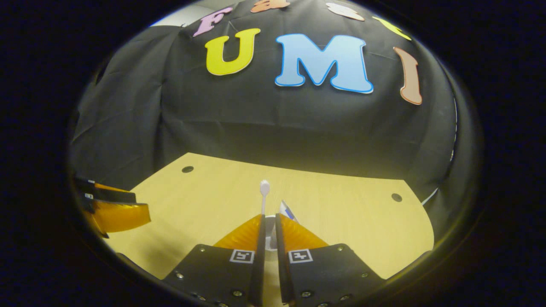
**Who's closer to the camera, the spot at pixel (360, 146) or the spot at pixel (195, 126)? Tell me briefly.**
Looks like the spot at pixel (360, 146).

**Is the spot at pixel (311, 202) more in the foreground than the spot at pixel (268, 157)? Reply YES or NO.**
YES

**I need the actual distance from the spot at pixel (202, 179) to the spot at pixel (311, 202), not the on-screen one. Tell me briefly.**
352 millimeters

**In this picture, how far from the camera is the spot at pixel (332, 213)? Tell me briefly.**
About 304 millimeters.

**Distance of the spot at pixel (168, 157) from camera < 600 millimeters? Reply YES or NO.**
NO

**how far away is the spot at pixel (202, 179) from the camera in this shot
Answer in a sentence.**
I'd say 438 millimeters.

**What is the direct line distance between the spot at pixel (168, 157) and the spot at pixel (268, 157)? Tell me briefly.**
Around 707 millimeters, point to point.

